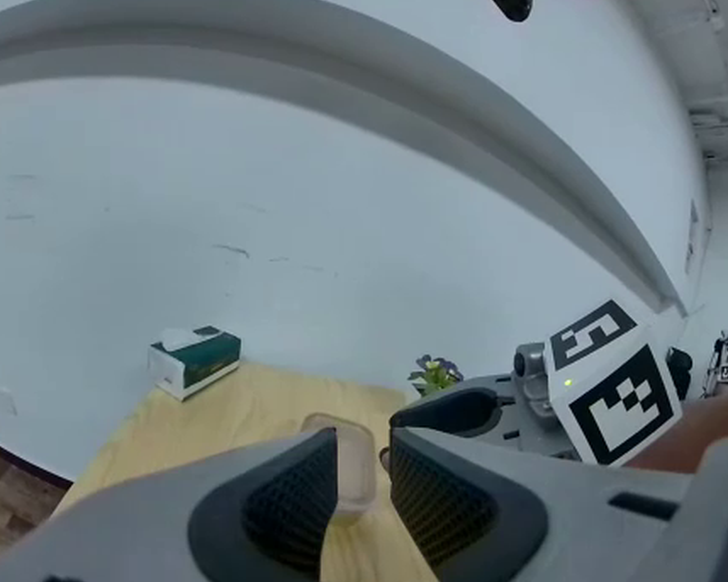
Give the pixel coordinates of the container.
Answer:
[352, 467]

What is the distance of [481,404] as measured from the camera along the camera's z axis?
0.19 meters

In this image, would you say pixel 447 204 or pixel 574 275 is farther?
pixel 574 275

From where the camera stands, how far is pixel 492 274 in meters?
0.71

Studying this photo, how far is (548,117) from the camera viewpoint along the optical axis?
485 mm

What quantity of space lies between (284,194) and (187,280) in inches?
11.07

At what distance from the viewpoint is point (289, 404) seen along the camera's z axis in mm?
442

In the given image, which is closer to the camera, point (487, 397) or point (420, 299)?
point (487, 397)

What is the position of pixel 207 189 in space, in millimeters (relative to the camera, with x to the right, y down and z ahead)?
(-323, -217, 470)

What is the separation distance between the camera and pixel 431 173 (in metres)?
0.60

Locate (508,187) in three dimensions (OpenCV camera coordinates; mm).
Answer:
(422, -308, 676)

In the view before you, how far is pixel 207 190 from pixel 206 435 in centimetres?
46.2

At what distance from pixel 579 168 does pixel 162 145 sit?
1.07 m

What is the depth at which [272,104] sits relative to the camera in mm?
470

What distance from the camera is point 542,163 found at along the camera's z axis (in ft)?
2.18

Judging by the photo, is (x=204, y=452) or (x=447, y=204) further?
(x=447, y=204)

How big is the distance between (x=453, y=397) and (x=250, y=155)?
0.57 meters

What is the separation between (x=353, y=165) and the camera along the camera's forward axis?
0.55 metres
